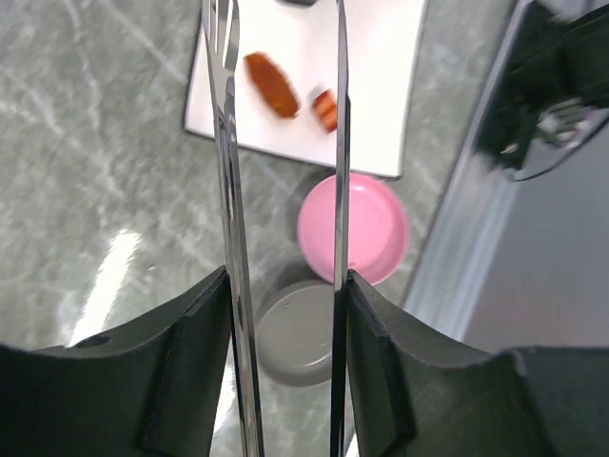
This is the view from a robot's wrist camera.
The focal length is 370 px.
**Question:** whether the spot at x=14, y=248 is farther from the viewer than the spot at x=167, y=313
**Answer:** yes

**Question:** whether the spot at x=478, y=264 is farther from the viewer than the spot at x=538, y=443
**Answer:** yes

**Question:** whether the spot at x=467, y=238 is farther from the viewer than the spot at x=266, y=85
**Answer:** yes

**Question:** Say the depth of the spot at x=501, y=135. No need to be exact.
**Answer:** 17 in

